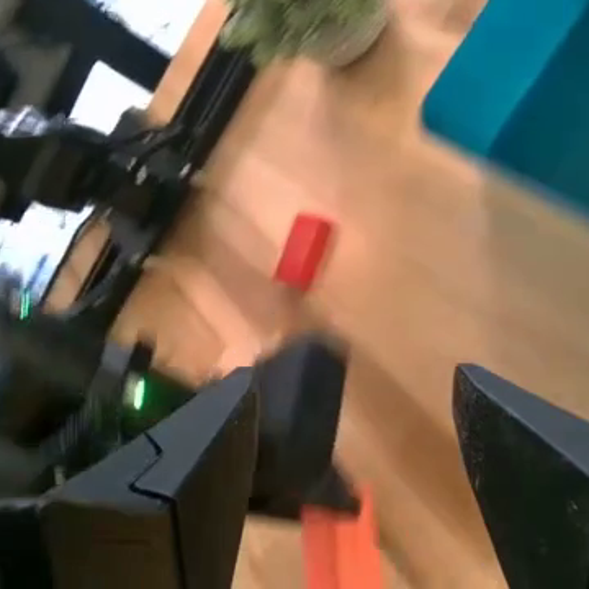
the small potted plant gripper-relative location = left 0 inches, up 4 inches, forward 13 inches
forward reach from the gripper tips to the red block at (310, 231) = 12 inches
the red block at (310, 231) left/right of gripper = left
